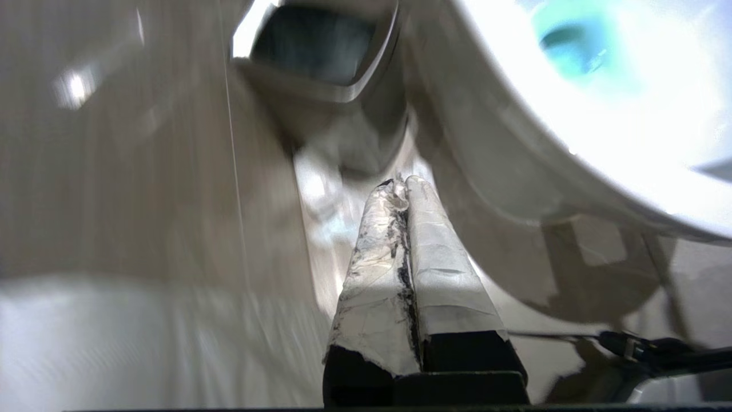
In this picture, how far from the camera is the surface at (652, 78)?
469mm.

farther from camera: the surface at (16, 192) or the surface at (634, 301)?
The surface at (634, 301).

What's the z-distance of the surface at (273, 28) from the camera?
576mm.

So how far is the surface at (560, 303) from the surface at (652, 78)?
375mm.

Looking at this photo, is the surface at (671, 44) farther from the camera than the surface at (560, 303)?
No.

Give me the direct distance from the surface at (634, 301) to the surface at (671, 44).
407mm.

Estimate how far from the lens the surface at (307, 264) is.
732mm.

